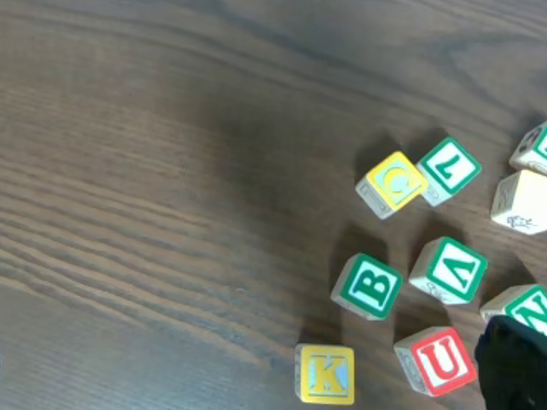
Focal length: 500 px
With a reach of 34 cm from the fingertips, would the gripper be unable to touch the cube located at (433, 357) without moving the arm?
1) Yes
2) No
2)

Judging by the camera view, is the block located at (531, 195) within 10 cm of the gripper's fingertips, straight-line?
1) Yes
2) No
2)

